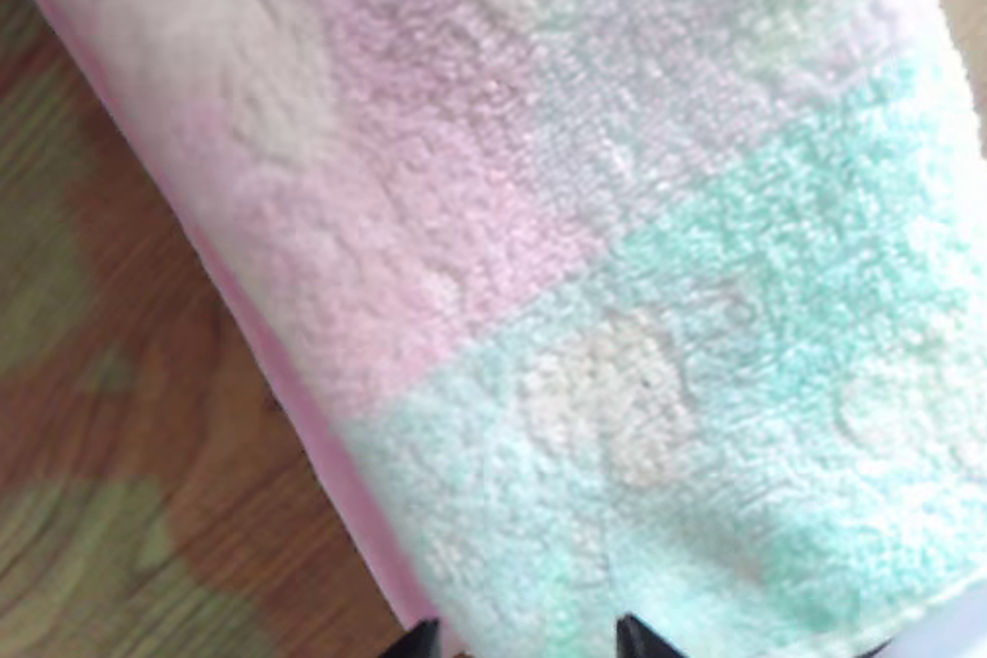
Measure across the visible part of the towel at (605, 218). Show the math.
True span ~ 13.3 cm
Edge pixels: (287, 406), (943, 19)
Apparent span = sqrt((943 - 287)**2 + (406 - 19)**2) = 762 px
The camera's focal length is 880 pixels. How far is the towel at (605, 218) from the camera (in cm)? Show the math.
Distance = focal length * true span / apparent span = 880 * 13.3 / 762 = 15.4 cm
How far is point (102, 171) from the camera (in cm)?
15.9
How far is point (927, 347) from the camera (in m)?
0.161
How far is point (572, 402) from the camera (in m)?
0.161
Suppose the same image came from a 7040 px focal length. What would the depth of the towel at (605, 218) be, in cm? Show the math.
Distance = focal length * true span / apparent span = 7040 * 13.3 / 762 = 122.9 cm
